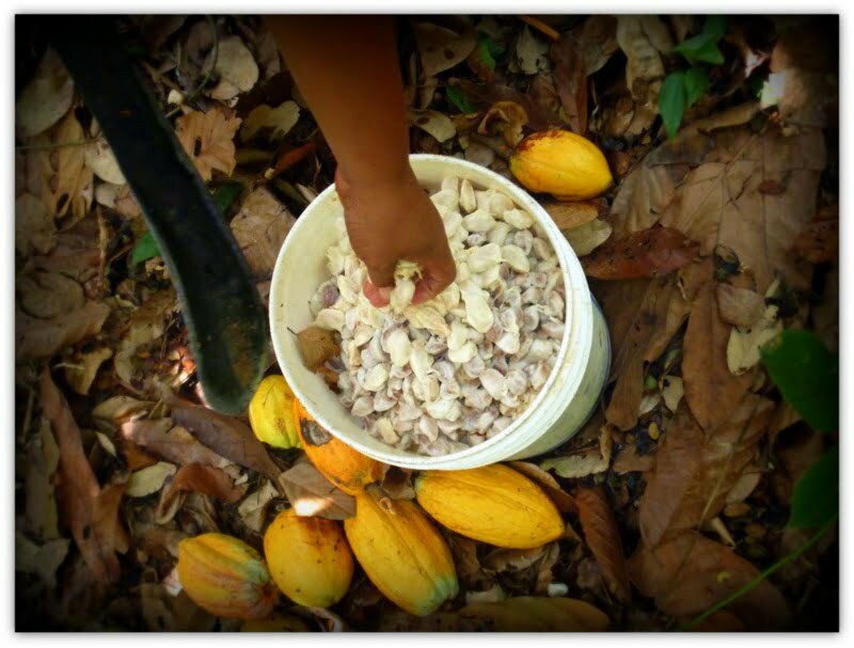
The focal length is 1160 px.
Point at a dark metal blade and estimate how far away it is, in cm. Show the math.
Pixel: (171, 210)
Opposite edges: (78, 15), (251, 396)
Apparent size = sqrt((251 - 78)**2 + (396 - 15)**2) = 418 px
Actual size ~ 34.9 cm
Distance = focal length * actual size / apparent size = 1160 * 34.9 / 418 = 96.9 cm
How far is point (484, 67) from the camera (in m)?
1.247
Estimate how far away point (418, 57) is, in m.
1.252
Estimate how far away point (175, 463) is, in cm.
125.4
